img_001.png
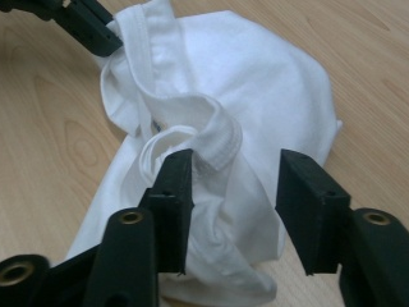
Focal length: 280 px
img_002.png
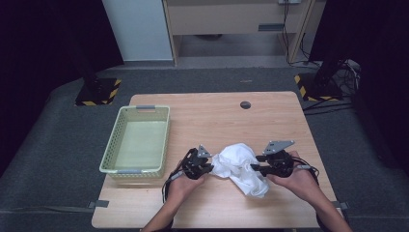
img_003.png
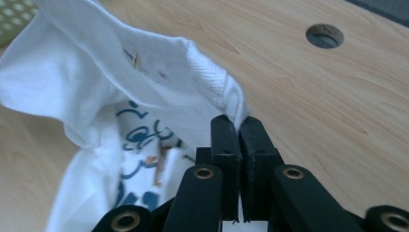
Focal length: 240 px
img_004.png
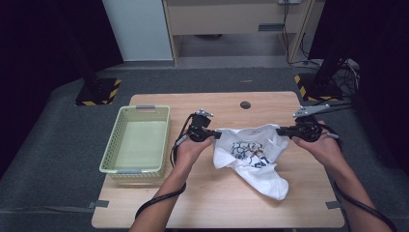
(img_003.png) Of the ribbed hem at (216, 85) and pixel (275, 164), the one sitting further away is the ribbed hem at (216, 85).
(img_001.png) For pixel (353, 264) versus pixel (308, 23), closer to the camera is pixel (353, 264).
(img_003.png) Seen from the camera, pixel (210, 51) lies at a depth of 0.327 m.
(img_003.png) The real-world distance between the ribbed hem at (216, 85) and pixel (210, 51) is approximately 0.233 m.
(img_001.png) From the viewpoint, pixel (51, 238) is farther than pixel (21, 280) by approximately 0.119 m.
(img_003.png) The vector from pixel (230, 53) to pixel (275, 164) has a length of 0.268 m.
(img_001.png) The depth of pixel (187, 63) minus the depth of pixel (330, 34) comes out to -0.079 m.
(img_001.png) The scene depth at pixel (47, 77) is 0.229 m.
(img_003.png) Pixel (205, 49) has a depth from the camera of 0.330 m.
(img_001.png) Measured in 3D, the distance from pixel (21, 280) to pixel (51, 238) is 0.136 m.
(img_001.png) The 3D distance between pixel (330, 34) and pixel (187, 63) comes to 0.158 m.
